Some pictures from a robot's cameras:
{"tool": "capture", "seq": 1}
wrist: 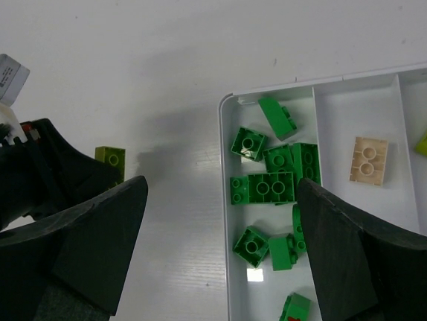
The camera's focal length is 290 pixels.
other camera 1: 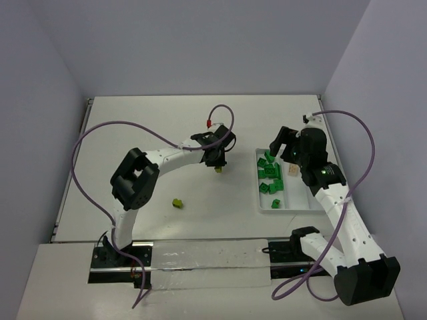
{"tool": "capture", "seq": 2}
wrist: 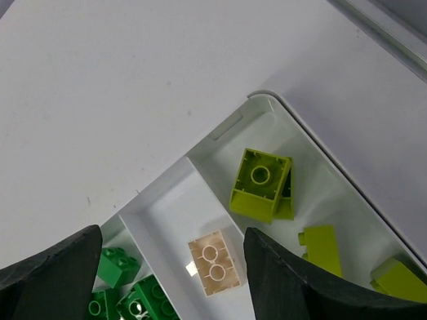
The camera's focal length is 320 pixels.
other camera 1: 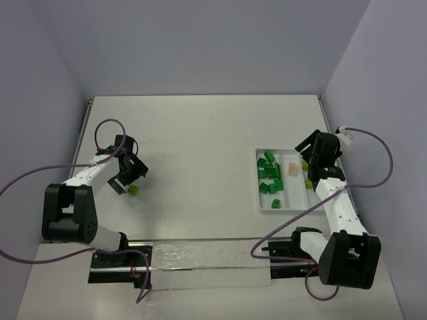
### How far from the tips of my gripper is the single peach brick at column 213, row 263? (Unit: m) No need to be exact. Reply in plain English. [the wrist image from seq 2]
Distance from the fingertips to the single peach brick at column 213, row 263: 0.12 metres.

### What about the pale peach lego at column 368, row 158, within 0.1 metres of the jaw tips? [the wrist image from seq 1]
no

